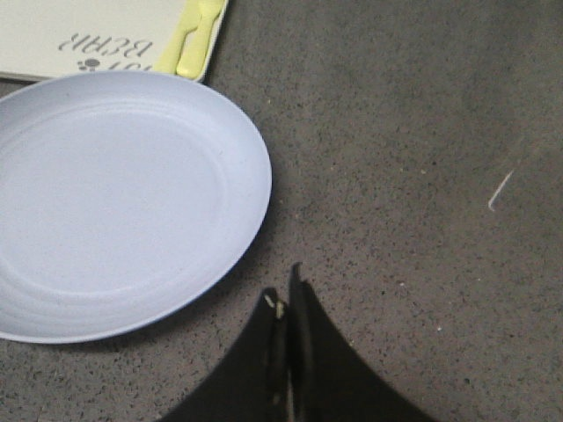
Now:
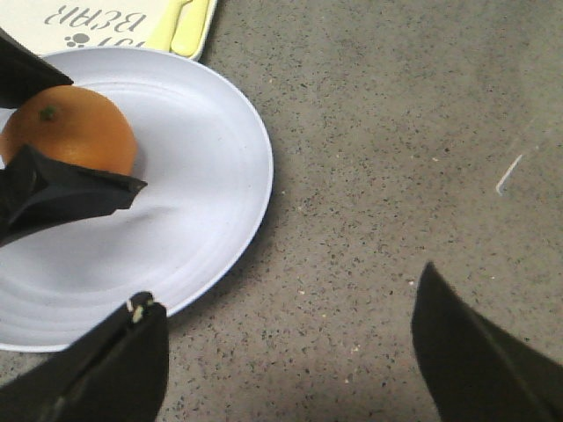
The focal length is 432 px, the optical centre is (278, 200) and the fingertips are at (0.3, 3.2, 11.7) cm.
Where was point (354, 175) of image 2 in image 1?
[347, 186]
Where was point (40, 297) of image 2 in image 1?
[53, 296]
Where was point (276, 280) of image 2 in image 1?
[274, 282]
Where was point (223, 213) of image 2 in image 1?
[224, 220]
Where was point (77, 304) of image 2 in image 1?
[88, 303]
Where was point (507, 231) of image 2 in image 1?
[491, 237]
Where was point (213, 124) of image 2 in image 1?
[214, 139]
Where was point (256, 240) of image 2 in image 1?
[255, 245]
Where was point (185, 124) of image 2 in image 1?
[188, 139]
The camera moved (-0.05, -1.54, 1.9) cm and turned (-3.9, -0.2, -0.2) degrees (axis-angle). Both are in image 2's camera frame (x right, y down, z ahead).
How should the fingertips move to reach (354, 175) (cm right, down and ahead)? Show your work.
In image 1: (347, 186)
Lens distortion: small
Without the rotation = (347, 186) rotated by (3.9, 0.2, 0.2) degrees = (349, 157)
Shift in y = 157 - 175 = -18 px
Pixels from centre = 157 - 200 = -43 px
Depth = (focal length × move down - pixels from centre × move ahead) / shift = (432 × (-1.54) - (-43) × 1.9) / (-18) = (-665.28 - (-81.7)) / (-18) = -583.58 / (-18) = 32.4 cm
Right of the camera = (x - centre x) × depth / focal length = (354 - 278) × 32.4 / 432 = 5.7 cm
Down from the camera = (y - centre y) × depth / focal length = (175 - 200) × 32.4 / 432 = -1.9 cm
Offset = (right, down, depth) - fingertips = (5.7, -1.9, 32.4) - (0.3, 3.2, 11.7) = (5.4, -5.1, 20.7) cm
Between the fingers? no
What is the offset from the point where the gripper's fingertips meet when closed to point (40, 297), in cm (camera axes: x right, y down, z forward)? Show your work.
In image 1: (53, 296)
Lens distortion: small
Without the rotation = (53, 296) rotated by (3.9, 0.2, 0.2) degrees = (57, 265)
Shift in y = 265 - 297 = -32 px
Pixels from centre = 265 - 200 = 65 px
Depth = (focal length × move down - pixels from centre × move ahead) / shift = (432 × (-1.54) - 65 × 1.9) / (-32) = (-665.28 - 123.5) / (-32) = -788.78 / (-32) = 24.6 cm
Right of the camera = (x - centre x) × depth / focal length = (40 - 278) × 24.6 / 432 = -13.6 cm
Down from the camera = (y - centre y) × depth / focal length = (297 - 200) × 24.6 / 432 = 5.5 cm
Offset = (right, down, depth) - fingertips = (-13.6, 5.5, 24.6) - (0.3, 3.2, 11.7) = (-13.9, 2.3, 12.9) cm
Between the fingers? no
